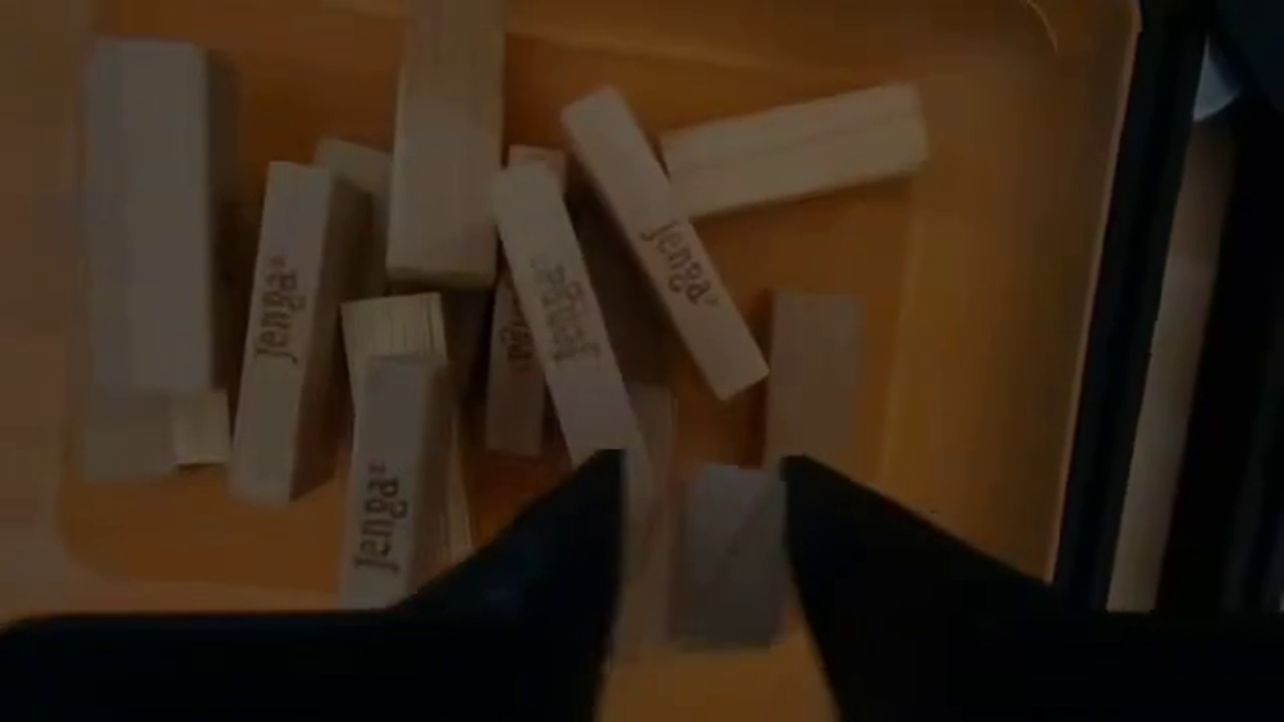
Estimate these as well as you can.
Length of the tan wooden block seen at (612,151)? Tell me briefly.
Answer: That's around 3.0 inches.
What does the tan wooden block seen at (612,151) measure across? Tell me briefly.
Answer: 0.6 inches, roughly.
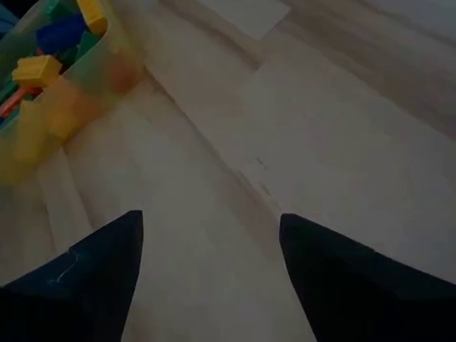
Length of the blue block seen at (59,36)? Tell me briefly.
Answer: That's around 2.4 inches.
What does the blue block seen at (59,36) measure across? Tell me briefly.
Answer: 1.4 inches, roughly.
